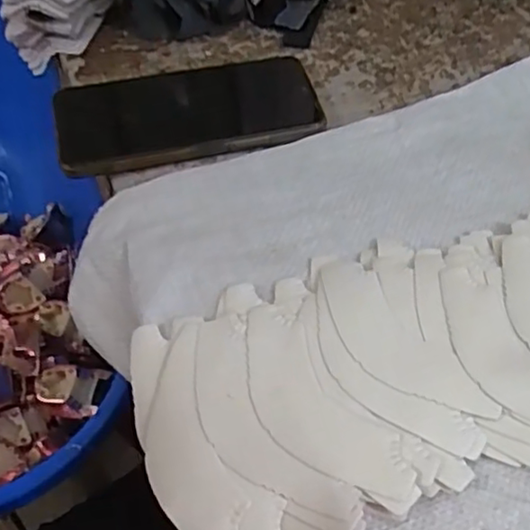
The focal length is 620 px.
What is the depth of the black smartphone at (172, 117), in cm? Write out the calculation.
Edge pixels: (57, 136), (318, 98)
Physical size across the line of sight ≈ 16.9 cm
Size in the image = √((318 − 57)² + (136 − 98)²) = 264 px
Distance = focal length × physical size / size in the image = 620 × 16.9 / 264 = 39.7 cm
